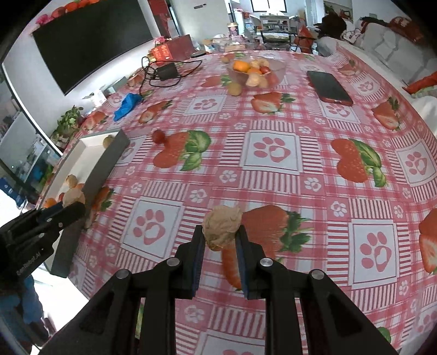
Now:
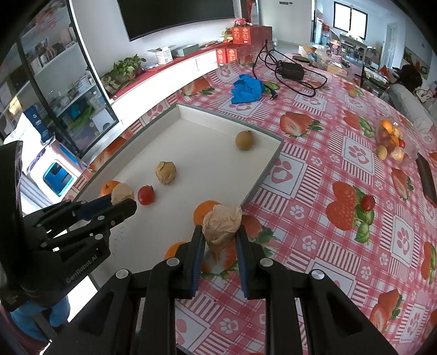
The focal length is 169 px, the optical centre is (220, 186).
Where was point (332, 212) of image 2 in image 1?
[158, 159]
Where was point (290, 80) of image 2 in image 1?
[168, 79]
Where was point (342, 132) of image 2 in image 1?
[193, 96]
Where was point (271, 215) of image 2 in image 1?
[115, 180]
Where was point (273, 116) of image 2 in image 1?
[137, 115]
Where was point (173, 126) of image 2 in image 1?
[81, 154]
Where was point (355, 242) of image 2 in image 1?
[181, 172]
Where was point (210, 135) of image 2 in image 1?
[96, 149]
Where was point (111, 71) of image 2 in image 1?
[57, 128]
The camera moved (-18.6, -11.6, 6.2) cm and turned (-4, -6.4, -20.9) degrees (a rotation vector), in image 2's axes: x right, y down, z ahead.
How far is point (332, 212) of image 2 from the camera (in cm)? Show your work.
Same point in image 1: (158, 159)
Lens distortion: too large to triangulate
Depth by eye ≈ 18.0 cm
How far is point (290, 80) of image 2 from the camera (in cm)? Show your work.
Same point in image 1: (168, 79)
Lens distortion: too large to triangulate
Depth by eye ≈ 38.8 cm
